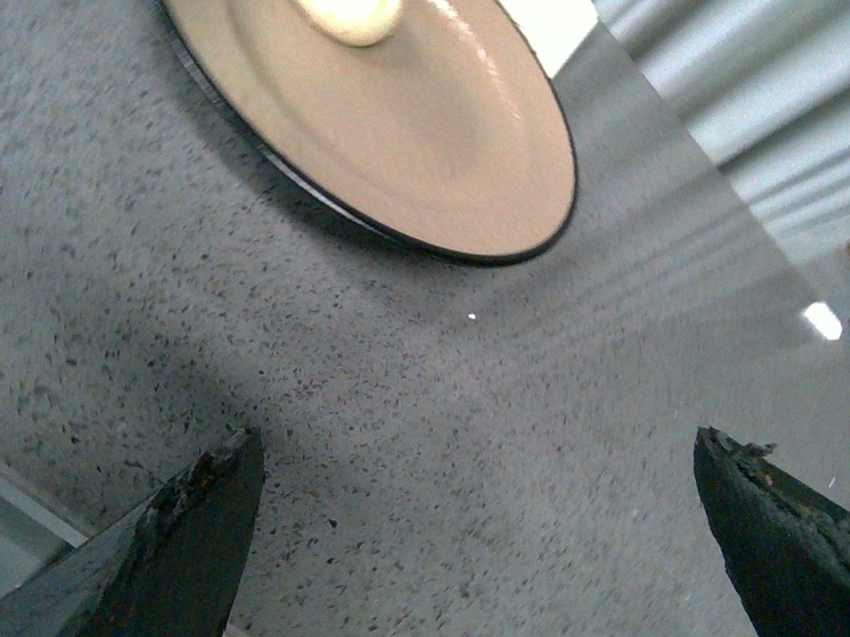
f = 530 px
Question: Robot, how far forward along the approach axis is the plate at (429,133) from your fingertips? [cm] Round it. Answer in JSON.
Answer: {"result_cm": 20}

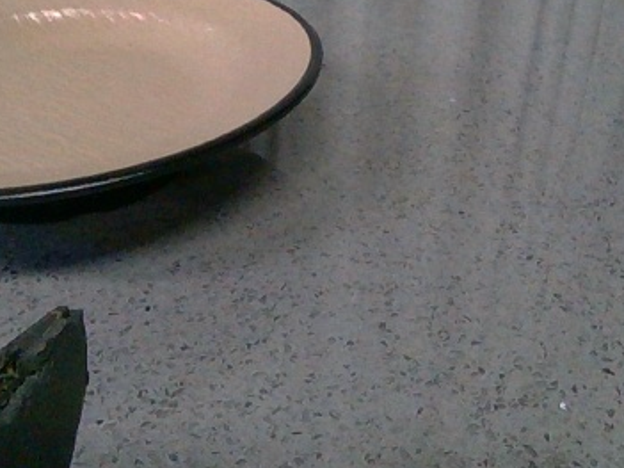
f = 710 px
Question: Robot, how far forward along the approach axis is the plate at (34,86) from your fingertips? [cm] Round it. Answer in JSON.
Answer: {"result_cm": 22}

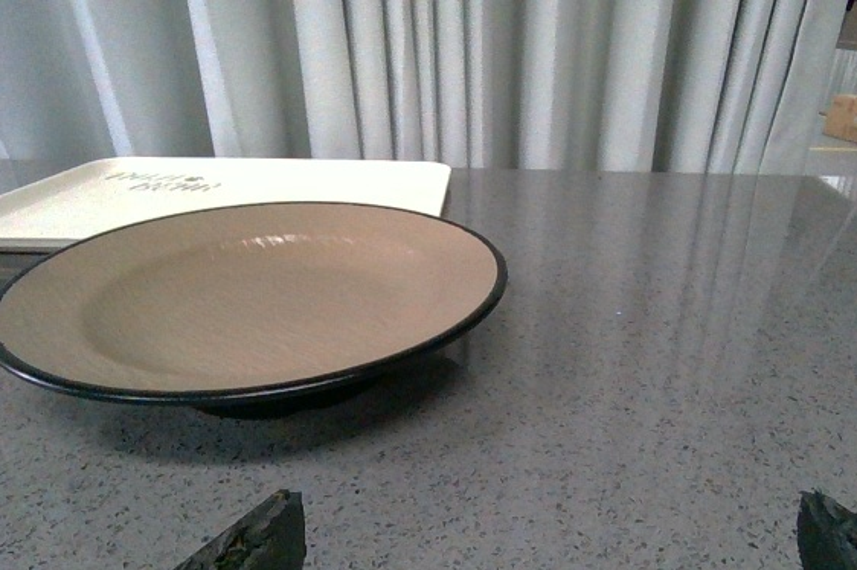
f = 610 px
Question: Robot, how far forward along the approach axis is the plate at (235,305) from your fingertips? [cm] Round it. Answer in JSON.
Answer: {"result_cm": 21}

